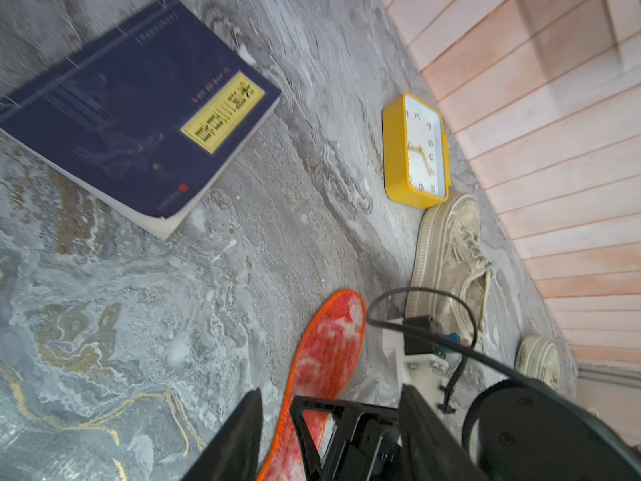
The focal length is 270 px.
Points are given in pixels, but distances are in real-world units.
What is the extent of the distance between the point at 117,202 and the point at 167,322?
0.310 feet

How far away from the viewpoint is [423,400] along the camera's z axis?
82 mm

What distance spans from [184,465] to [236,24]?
0.401 m

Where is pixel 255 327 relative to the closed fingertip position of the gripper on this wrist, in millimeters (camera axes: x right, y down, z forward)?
(-66, 27, 167)

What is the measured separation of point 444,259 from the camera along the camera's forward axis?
366 millimetres

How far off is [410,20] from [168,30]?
0.408 meters

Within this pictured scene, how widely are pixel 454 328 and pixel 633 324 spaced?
63.2cm

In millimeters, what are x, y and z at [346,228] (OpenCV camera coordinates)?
(33, -13, 340)

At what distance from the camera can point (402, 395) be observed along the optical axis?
0.090 m

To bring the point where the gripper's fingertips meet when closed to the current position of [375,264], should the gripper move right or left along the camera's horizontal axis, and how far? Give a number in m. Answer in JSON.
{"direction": "right", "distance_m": 0.069}

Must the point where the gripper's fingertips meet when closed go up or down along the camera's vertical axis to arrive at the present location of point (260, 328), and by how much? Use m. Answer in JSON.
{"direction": "down", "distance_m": 0.028}

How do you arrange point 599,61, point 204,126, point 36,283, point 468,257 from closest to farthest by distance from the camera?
point 36,283 → point 204,126 → point 468,257 → point 599,61

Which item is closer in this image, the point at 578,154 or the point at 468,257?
the point at 468,257

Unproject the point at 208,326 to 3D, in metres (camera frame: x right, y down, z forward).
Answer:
(-0.098, 0.071, 0.241)

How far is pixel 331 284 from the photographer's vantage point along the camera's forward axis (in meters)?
0.315

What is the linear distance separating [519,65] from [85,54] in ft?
1.860

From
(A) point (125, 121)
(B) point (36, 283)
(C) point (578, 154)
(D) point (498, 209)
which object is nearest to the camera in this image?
(B) point (36, 283)

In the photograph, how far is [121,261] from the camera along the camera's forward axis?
21.7 centimetres

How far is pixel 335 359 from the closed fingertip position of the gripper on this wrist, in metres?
0.213

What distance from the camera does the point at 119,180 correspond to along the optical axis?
0.207 meters

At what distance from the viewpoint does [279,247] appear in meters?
0.288

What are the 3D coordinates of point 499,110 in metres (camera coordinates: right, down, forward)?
(0.330, -0.223, 0.486)

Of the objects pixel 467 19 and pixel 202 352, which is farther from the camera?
pixel 467 19

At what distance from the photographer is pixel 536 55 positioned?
416 millimetres

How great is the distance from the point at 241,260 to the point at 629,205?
2.193ft

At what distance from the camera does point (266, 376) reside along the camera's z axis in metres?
0.259

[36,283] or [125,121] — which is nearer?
[36,283]
